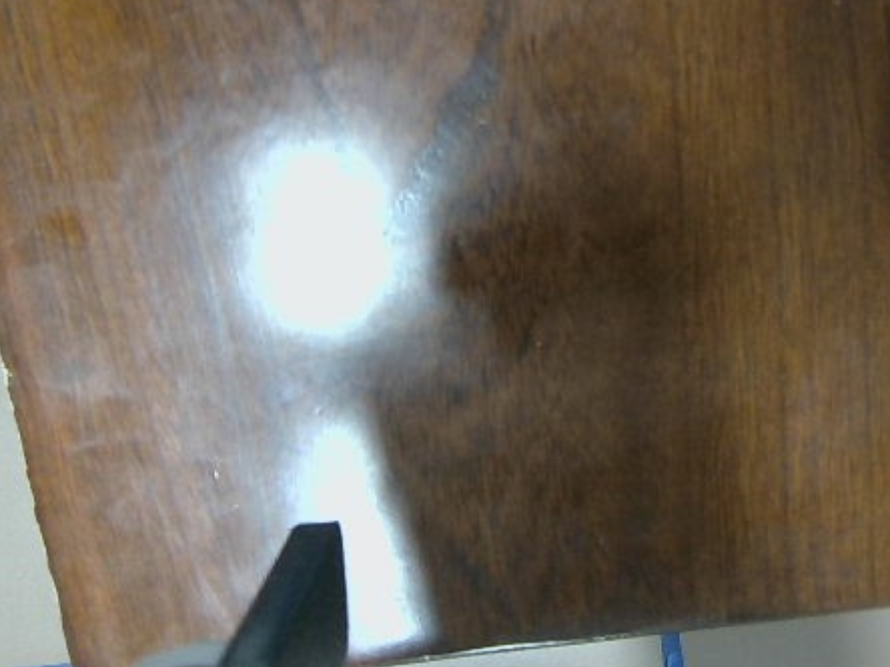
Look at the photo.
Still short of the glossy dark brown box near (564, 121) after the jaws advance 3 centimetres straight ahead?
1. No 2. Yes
2
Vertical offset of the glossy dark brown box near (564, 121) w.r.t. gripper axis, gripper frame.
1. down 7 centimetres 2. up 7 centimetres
2
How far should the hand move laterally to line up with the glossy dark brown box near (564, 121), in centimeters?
Left 1 centimetre.
